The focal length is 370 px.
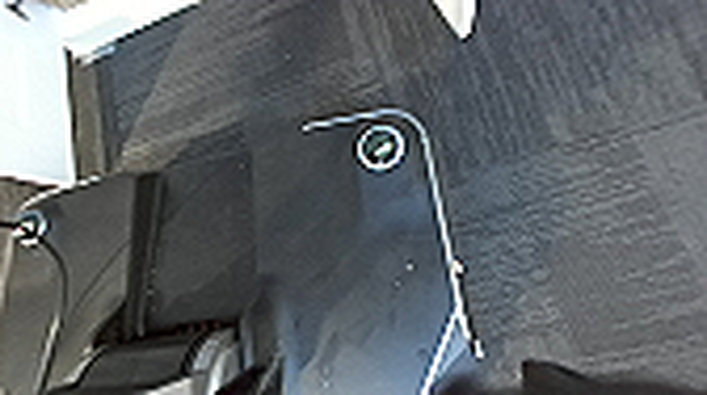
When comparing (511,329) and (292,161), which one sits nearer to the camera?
(292,161)

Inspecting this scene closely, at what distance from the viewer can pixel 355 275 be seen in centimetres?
42.1

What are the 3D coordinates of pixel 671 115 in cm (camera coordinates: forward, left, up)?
(61.5, -55.3, 14.4)

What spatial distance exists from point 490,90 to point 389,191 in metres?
0.394

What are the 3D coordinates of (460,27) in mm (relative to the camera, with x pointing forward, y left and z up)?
(626, -201, 297)

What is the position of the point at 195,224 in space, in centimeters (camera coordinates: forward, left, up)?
(53.5, 21.5, -3.5)

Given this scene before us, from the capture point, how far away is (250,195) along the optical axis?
1.726ft

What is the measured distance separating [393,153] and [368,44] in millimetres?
422

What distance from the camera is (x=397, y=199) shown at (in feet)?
1.413

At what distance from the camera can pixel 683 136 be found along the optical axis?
60.6 centimetres

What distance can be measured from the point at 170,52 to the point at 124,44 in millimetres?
148

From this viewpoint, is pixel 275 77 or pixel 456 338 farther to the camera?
pixel 275 77

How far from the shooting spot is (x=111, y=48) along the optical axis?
93.7cm

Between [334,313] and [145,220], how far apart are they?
323 mm

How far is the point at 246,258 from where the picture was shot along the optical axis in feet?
1.611

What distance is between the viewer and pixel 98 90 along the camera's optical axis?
0.927 m

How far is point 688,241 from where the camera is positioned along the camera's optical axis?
0.584 meters

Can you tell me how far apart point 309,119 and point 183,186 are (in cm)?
31.0

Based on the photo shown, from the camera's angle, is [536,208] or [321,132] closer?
[321,132]

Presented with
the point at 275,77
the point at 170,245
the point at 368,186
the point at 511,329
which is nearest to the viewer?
the point at 368,186

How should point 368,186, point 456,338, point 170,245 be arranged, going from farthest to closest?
point 170,245 → point 368,186 → point 456,338

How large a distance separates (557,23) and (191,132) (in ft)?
2.572

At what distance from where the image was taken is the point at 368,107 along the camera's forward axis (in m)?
0.746
